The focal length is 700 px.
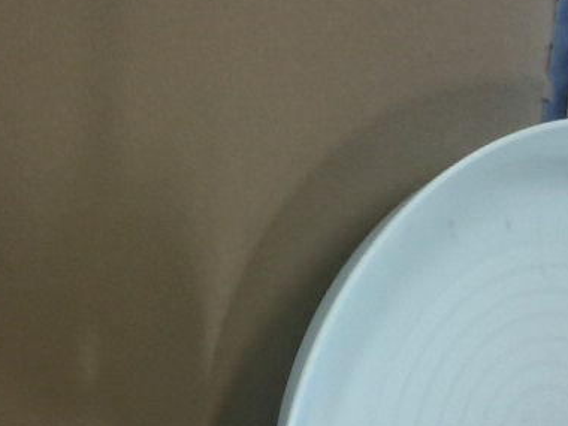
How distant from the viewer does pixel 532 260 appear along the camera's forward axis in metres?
0.20

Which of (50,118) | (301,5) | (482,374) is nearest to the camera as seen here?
(50,118)

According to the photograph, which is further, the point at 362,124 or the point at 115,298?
the point at 362,124

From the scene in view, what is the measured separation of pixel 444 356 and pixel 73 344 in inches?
3.86

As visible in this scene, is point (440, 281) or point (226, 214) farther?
point (440, 281)

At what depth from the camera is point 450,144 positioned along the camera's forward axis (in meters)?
0.19

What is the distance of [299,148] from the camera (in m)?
0.17

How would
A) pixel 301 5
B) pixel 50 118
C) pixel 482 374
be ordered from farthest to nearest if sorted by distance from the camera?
pixel 482 374 → pixel 301 5 → pixel 50 118

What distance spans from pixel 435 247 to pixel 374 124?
0.04 meters

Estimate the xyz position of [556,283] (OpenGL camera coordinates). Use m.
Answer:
(0.078, -0.020, -0.206)

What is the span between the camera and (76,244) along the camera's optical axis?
150 millimetres

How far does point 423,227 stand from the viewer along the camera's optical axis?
0.578ft

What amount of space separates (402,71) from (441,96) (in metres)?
0.01

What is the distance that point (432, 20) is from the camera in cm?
18.5

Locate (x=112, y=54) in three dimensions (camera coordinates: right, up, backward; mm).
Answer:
(-38, 35, -151)

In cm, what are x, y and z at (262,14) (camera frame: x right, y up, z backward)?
(-0.5, 4.8, -16.5)

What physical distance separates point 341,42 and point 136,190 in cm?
6.4

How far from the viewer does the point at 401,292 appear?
18.1 cm

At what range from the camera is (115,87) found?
0.15 meters

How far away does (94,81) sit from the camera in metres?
0.15

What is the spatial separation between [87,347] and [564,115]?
14.8cm

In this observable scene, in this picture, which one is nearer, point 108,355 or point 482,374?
point 108,355

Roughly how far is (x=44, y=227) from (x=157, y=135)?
3.2cm
